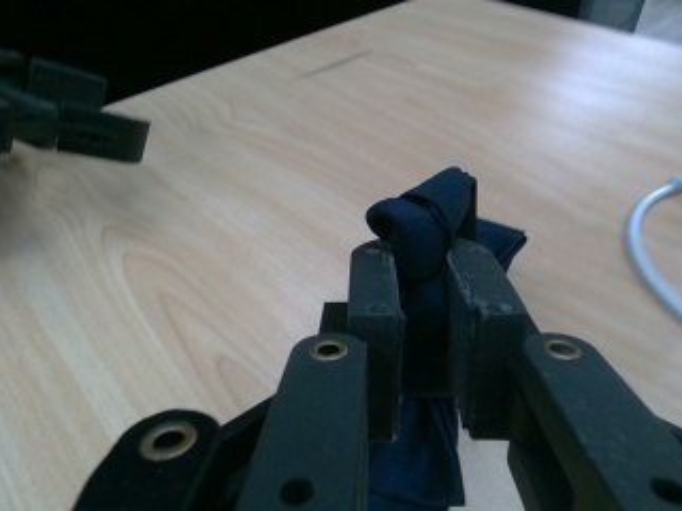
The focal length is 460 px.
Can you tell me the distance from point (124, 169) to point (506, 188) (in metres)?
0.236

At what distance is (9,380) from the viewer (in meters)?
0.196

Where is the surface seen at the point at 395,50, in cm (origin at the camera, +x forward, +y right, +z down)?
(41.6, 5.0, -18.7)

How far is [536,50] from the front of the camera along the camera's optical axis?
1.313ft

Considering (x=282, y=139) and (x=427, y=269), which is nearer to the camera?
(x=427, y=269)

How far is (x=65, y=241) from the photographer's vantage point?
0.843ft

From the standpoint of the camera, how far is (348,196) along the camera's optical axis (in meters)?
0.265

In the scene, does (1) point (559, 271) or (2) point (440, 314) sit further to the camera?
(1) point (559, 271)

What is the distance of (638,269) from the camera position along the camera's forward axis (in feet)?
0.679

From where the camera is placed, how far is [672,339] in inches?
7.04

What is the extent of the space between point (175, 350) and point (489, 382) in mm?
154

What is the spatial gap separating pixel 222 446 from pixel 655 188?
278 millimetres

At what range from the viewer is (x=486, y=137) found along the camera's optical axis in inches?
11.80

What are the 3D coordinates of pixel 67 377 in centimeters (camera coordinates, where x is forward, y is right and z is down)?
(19.4, -10.9, 4.9)

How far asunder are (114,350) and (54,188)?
0.479 ft

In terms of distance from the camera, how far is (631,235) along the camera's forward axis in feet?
0.716

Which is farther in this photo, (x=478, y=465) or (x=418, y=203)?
(x=478, y=465)

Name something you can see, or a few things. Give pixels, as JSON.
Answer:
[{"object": "dark navy bow tie", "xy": [431, 226]}]
